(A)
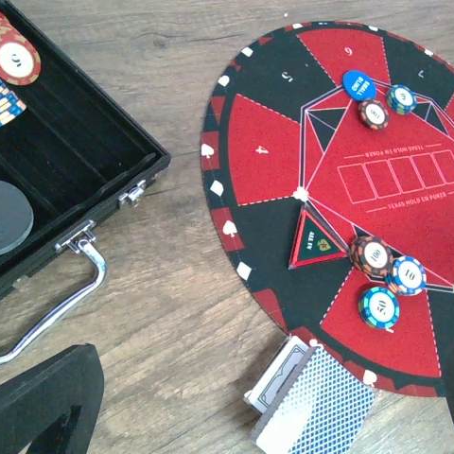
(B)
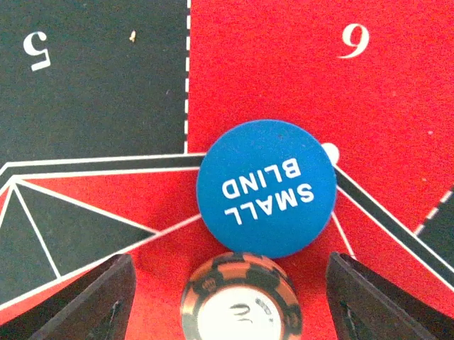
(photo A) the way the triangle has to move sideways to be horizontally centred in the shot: left.
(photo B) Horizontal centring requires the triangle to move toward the right.
